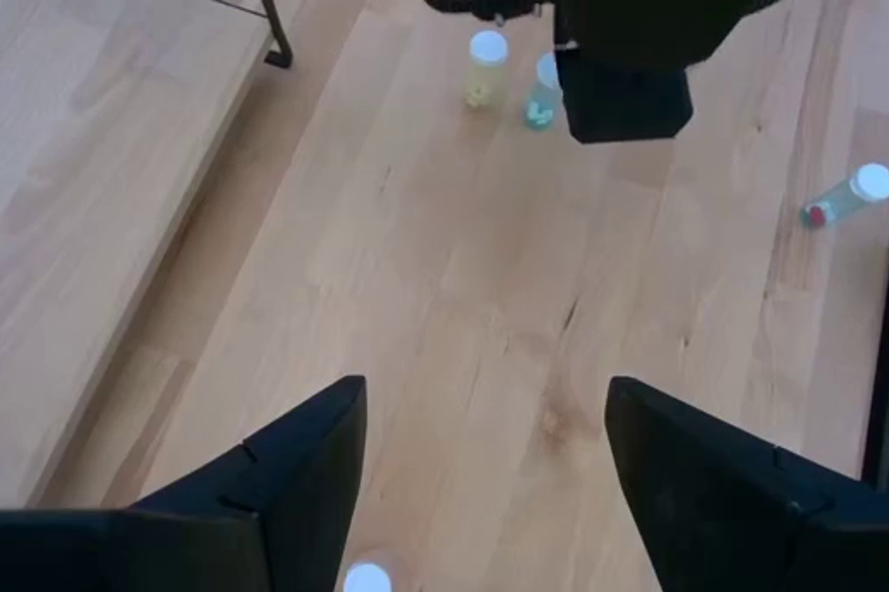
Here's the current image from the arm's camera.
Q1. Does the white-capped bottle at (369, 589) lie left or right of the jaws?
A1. left

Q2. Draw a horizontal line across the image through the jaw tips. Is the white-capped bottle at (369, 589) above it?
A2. no

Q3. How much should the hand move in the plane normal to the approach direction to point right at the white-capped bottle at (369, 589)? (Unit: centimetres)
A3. left by 4.6, then down by 19.0

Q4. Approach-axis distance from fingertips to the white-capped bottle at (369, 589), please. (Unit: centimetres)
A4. 13.7

